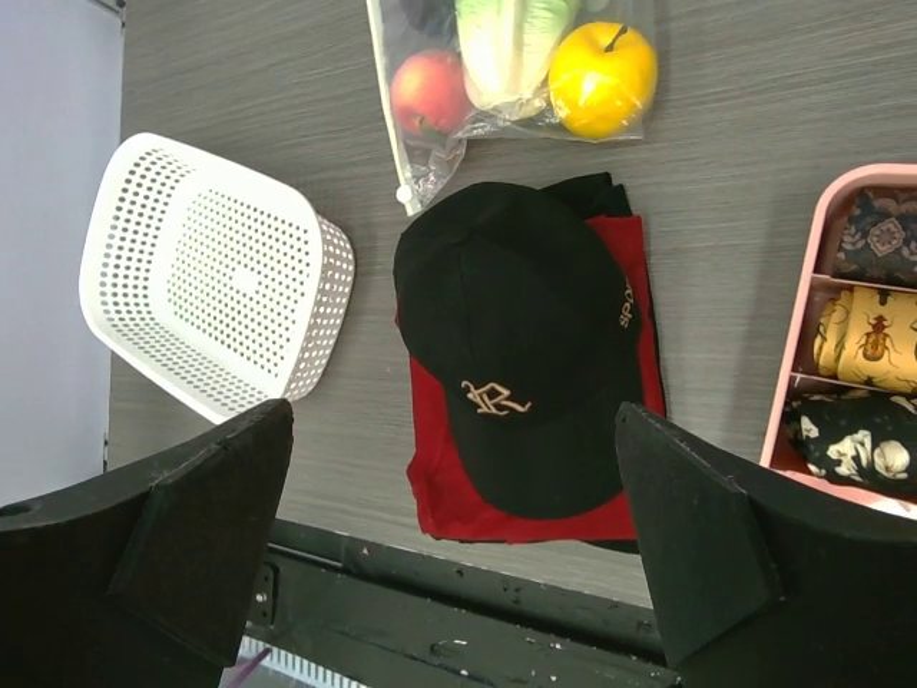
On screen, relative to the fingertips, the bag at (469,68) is higher.
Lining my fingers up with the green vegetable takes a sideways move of 0.039 m right.
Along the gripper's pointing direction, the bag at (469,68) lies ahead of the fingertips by 0.361 m.
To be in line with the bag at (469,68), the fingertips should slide 0.008 m right.
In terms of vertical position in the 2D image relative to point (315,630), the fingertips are further up.
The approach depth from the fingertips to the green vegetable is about 0.359 m.
